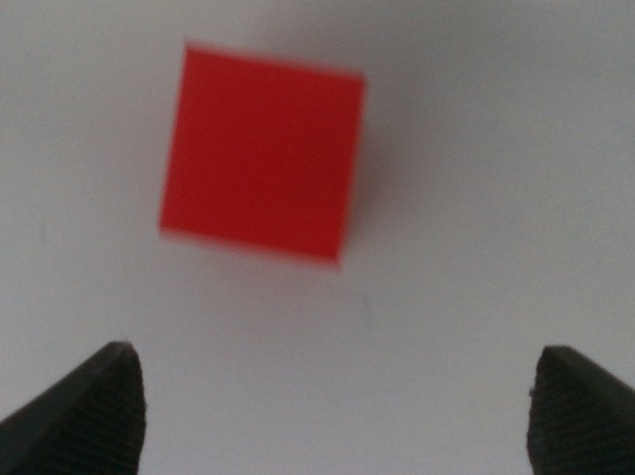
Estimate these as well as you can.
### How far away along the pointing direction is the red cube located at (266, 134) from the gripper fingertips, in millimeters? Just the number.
69

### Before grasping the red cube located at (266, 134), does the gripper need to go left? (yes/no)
Yes.

